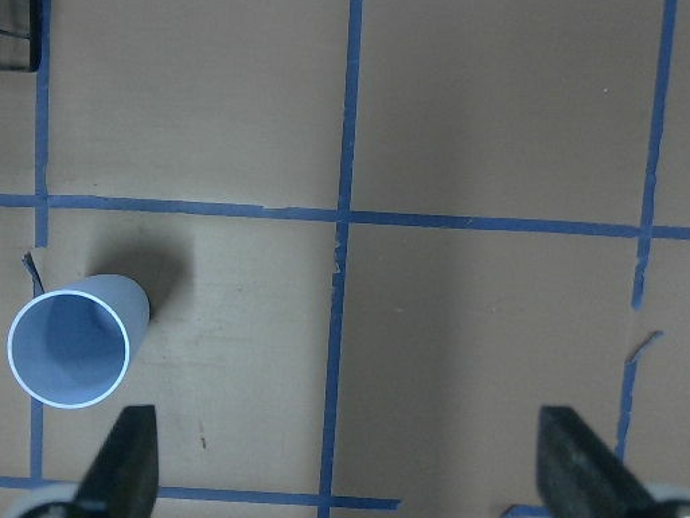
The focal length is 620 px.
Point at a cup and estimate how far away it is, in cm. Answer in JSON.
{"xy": [73, 342], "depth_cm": 47.2}
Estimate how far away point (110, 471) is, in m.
0.116
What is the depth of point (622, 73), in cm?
48.5
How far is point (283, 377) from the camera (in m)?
0.510
